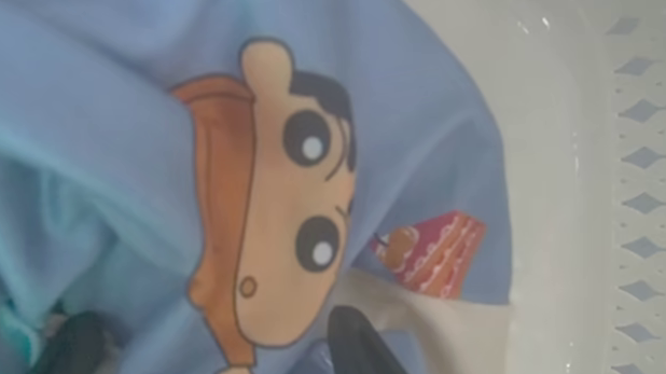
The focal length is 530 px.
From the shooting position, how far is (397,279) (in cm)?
10.6

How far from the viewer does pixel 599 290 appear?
15.2 cm

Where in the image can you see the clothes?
[59,15]

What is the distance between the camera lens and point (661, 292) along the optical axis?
14.5 cm

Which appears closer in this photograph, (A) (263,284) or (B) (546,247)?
(A) (263,284)

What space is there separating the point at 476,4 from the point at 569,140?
0.042m

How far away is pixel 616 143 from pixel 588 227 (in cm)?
2.2

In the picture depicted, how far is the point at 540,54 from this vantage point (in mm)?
146

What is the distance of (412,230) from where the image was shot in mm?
107

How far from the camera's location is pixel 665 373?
0.143m

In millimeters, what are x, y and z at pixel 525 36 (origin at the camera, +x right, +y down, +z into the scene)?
(46, -36, 145)

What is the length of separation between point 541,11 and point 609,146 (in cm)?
3.8

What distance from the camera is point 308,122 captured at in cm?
8.7

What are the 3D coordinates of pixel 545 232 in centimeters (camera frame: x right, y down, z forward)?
(5.6, 1.3, 15.2)

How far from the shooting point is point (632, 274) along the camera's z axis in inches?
5.86

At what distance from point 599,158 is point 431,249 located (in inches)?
2.62

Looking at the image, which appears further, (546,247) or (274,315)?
(546,247)

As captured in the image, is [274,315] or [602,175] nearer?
[274,315]
